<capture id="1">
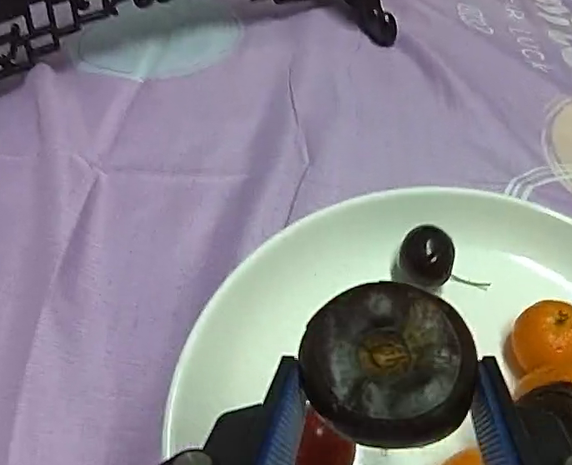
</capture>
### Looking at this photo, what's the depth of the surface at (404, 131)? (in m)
0.340 m

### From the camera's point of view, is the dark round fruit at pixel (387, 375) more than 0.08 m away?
Yep

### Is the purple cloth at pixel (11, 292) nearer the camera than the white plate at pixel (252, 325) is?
Nope

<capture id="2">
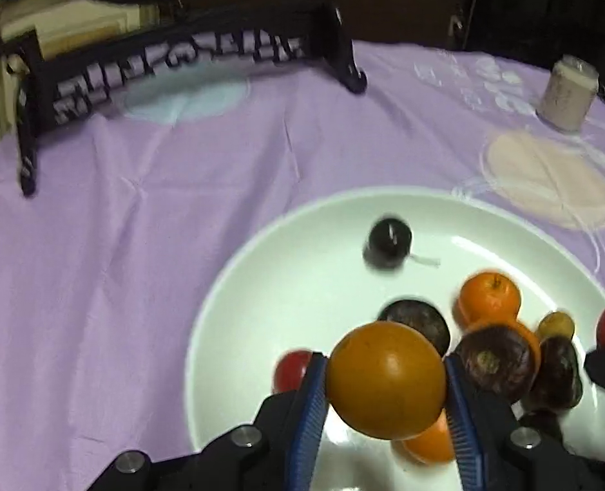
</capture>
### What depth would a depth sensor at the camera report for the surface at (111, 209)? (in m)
0.284 m

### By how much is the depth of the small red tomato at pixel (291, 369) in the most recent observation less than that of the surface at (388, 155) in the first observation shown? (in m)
0.147 m

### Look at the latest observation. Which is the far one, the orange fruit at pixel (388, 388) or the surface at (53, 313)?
The surface at (53, 313)

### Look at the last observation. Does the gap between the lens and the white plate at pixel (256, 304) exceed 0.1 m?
Yep

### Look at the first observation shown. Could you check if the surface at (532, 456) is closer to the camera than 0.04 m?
Nope

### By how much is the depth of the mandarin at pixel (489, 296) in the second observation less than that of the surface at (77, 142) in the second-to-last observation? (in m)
0.123 m

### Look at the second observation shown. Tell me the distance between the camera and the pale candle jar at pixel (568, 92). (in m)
0.375 m

